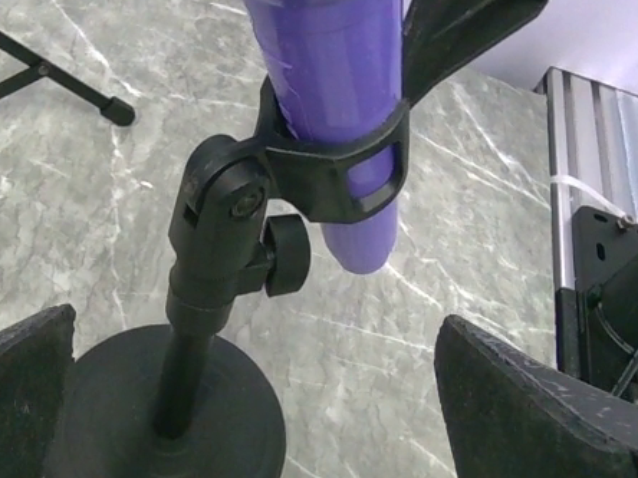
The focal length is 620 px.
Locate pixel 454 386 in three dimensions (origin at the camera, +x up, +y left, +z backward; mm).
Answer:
(-32, -29, -135)

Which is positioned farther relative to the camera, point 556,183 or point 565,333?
point 556,183

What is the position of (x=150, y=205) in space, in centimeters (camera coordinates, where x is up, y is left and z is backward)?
(2.0, 10.5, -38.1)

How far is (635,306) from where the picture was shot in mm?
380

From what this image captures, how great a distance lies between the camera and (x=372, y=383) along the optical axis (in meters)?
0.35

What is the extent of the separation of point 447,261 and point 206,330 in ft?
0.82

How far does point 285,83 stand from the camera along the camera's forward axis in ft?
0.48

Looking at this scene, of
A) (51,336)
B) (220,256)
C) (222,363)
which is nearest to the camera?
(51,336)

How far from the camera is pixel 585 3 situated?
0.56 metres

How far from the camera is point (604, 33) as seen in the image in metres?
0.58

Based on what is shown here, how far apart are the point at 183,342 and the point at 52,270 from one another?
15.9 centimetres

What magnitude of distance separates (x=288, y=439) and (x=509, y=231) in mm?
234

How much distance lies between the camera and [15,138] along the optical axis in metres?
0.39

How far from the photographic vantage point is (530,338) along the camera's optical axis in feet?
1.31

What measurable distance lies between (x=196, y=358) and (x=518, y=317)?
24.9cm

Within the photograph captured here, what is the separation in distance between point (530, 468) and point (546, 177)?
1.467 feet

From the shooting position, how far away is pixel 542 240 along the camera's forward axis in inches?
18.11

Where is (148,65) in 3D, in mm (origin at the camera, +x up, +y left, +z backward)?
(131, 129, -462)

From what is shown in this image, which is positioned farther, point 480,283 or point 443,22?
point 480,283

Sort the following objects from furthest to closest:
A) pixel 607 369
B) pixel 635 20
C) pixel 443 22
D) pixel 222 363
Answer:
1. pixel 635 20
2. pixel 607 369
3. pixel 222 363
4. pixel 443 22

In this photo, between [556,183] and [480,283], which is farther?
[556,183]

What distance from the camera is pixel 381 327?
372mm

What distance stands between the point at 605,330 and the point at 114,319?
296mm
